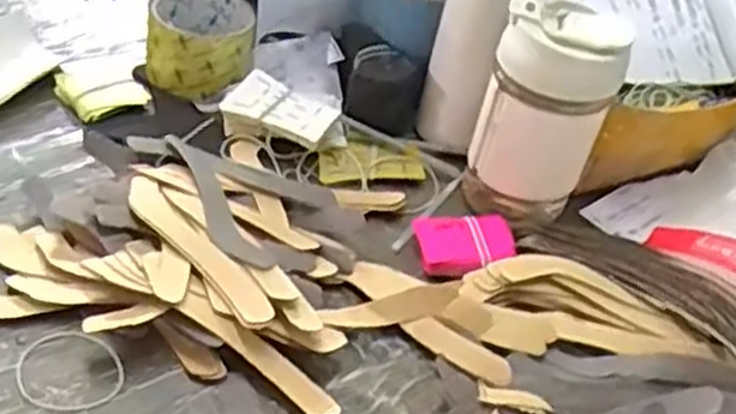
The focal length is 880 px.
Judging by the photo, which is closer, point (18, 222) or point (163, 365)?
point (163, 365)

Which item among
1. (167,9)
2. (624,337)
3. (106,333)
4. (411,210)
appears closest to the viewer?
(106,333)

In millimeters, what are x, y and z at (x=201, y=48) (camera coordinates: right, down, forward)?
(-129, -122, 670)

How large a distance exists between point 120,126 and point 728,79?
0.480 metres

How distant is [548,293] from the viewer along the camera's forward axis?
58.1 centimetres

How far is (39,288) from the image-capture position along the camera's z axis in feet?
1.737

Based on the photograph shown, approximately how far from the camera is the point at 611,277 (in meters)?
0.598

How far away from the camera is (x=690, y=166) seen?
72.9cm

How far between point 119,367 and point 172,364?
3.1cm

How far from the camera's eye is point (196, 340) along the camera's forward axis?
1.672 feet

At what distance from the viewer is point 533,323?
1.861 feet

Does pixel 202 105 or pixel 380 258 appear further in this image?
pixel 202 105

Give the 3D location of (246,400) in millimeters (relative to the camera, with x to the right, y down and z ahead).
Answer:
(-70, 112, 504)

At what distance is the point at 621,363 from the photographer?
554 millimetres

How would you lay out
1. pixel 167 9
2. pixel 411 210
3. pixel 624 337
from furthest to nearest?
pixel 167 9 → pixel 411 210 → pixel 624 337

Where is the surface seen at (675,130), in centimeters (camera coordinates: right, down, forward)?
(22.6, -5.7, 67.8)

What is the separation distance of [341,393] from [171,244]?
0.143m

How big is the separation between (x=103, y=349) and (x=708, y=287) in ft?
1.287

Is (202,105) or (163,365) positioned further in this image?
(202,105)

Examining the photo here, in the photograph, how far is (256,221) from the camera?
594 millimetres

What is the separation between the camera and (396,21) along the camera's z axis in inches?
27.51

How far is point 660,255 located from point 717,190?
0.089 m

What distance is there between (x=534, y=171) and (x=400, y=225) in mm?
100
